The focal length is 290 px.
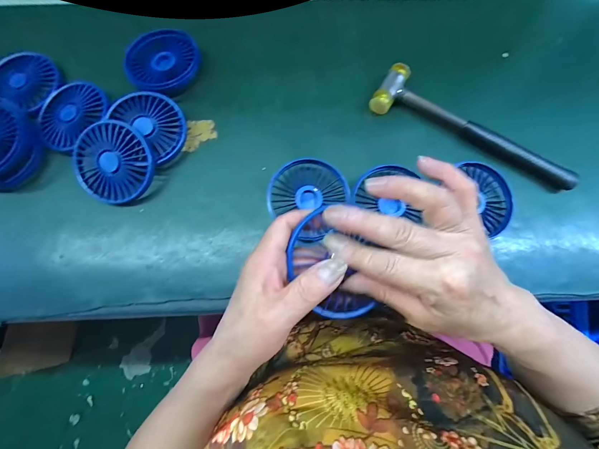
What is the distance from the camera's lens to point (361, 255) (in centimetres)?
19.8

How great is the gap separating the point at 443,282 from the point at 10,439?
4.329ft

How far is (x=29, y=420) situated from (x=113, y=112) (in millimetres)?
1104

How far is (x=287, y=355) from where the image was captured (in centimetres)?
32.1

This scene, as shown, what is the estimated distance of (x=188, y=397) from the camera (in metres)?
0.216

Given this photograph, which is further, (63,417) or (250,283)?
(63,417)

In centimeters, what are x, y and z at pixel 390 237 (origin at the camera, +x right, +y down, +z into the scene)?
(5.8, 0.8, 18.3)

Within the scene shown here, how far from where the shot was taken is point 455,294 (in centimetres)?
17.2

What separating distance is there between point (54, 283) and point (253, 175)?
9.79 inches

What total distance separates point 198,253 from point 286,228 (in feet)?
0.476

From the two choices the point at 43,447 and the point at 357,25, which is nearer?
the point at 357,25

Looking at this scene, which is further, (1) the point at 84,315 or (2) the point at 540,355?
(1) the point at 84,315

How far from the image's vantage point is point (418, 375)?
224 mm

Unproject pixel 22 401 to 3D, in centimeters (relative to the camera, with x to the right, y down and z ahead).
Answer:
(-85.7, 54.7, 88.7)

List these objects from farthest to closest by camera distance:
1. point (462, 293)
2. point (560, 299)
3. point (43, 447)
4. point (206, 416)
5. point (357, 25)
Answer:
point (43, 447), point (357, 25), point (560, 299), point (206, 416), point (462, 293)

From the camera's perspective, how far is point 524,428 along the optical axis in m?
0.182

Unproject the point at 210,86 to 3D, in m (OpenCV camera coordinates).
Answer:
(-0.111, -0.173, 0.358)

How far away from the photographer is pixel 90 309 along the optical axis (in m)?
0.308

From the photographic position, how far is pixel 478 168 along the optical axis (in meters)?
0.321

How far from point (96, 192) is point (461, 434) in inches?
15.66

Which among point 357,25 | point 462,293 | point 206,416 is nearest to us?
point 462,293

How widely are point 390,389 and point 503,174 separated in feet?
0.852

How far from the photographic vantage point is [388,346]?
295mm
